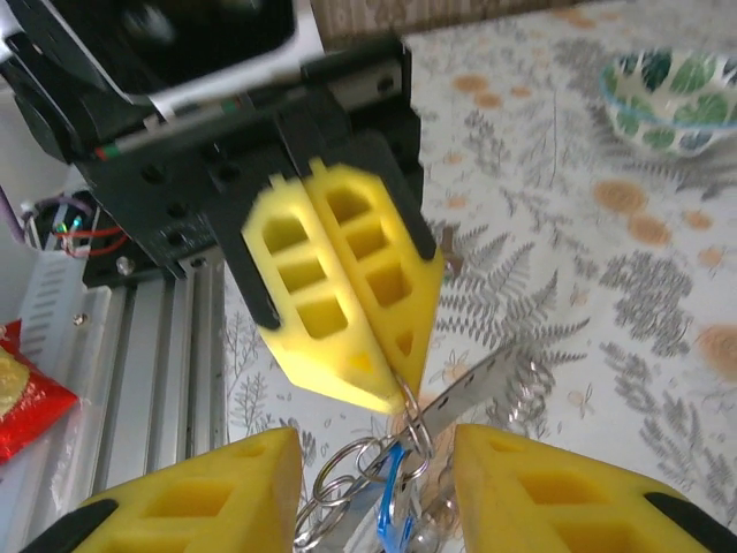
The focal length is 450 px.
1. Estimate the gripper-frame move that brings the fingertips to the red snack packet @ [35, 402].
20.1 centimeters left, 10.9 centimeters down, 14.0 centimeters forward.
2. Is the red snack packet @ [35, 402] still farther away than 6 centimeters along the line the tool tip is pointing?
Yes.
